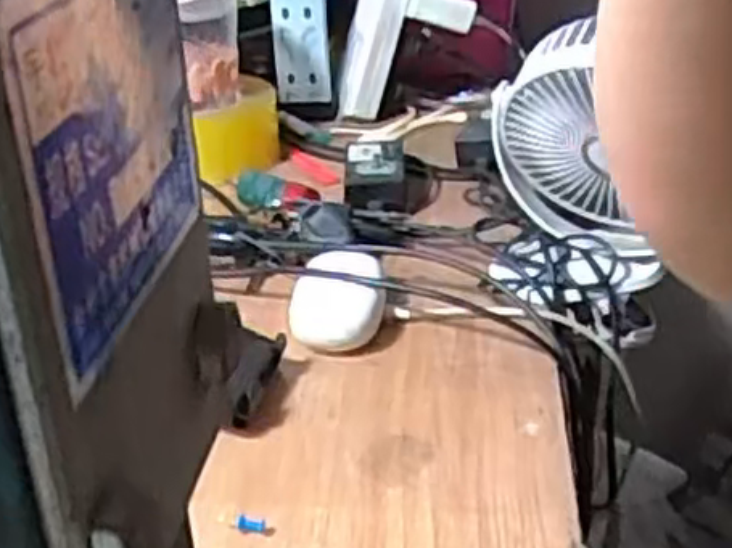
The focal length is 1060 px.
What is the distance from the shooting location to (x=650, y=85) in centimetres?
24.0

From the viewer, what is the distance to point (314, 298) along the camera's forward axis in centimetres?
64.1

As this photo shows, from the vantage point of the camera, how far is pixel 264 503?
51.4cm

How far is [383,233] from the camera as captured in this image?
0.733 meters

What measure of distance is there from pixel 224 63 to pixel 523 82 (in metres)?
0.310

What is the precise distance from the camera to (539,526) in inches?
19.42

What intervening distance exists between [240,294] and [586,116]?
9.71 inches

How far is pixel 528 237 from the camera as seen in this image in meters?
0.721

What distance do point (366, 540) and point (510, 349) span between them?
0.608 feet

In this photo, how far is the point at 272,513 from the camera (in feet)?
1.665

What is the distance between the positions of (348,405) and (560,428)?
115mm

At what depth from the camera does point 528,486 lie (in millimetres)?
522

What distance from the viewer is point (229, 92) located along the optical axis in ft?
2.936

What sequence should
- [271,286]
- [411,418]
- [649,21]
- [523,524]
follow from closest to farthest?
[649,21]
[523,524]
[411,418]
[271,286]

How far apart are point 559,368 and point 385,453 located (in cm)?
12.9

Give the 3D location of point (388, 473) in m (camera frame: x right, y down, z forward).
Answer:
(0.011, 0.101, 0.536)

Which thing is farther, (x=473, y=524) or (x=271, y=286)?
(x=271, y=286)

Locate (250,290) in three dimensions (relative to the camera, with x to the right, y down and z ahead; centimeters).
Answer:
(-7.7, 1.1, 69.9)

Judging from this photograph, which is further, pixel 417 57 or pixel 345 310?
pixel 417 57

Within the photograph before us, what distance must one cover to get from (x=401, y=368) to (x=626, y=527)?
0.505m

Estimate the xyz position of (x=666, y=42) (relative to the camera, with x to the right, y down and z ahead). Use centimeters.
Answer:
(6.1, -4.7, 22.2)

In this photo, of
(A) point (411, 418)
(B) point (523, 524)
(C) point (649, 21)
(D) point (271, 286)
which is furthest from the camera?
(D) point (271, 286)

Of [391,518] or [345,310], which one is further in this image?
[345,310]
